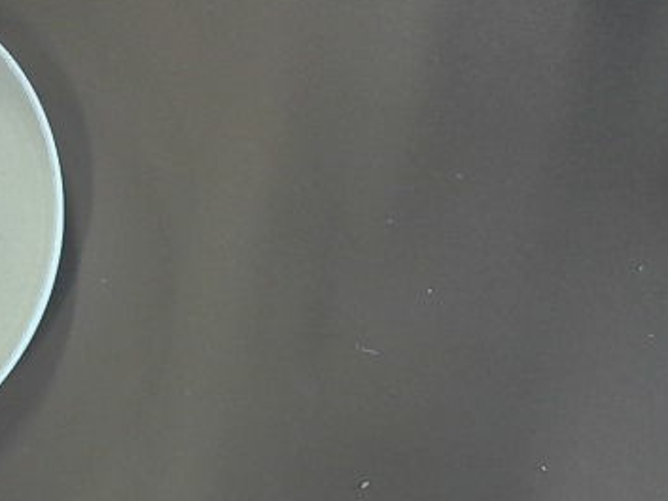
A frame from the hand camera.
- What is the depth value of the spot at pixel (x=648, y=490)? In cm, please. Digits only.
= 30.8
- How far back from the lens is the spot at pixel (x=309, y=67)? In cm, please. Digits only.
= 34.7
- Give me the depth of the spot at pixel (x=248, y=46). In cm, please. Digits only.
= 35.2
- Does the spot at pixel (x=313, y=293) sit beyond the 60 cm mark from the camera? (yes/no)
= no
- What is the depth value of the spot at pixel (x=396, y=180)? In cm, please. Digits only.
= 33.5
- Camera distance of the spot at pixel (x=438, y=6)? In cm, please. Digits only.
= 34.1
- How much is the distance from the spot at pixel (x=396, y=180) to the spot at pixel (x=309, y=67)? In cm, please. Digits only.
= 5.7
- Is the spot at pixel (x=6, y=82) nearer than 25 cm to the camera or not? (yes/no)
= no
